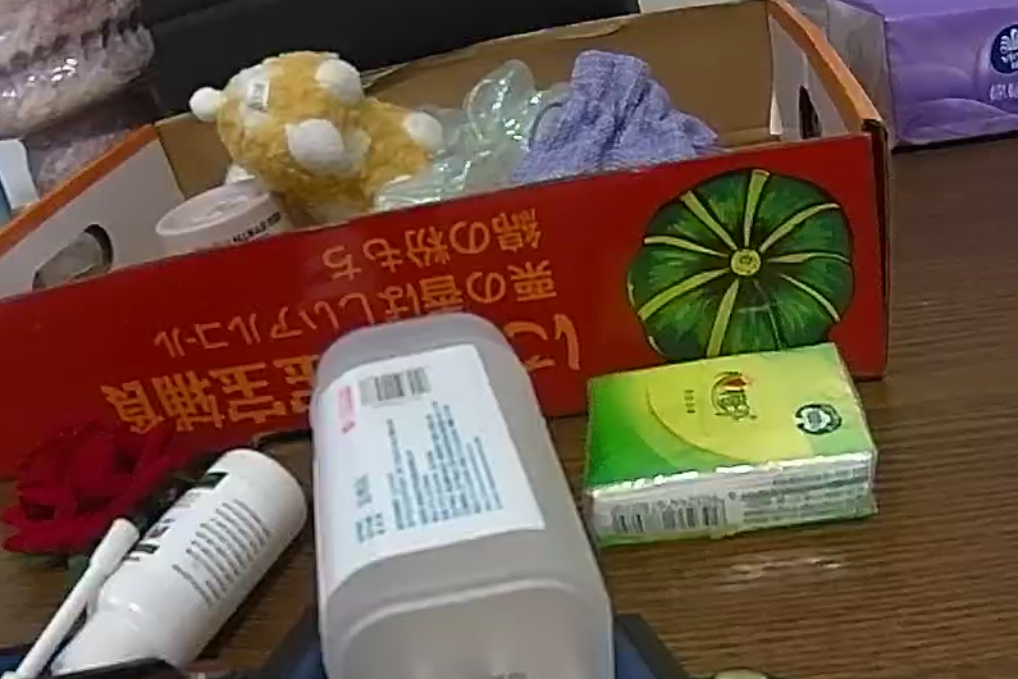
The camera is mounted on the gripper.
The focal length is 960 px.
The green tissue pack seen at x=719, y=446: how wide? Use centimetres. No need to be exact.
7 cm
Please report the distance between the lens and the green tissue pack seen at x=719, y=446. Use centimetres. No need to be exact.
Estimated at 21 cm.
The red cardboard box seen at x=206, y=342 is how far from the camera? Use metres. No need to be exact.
I'd say 0.27 m.
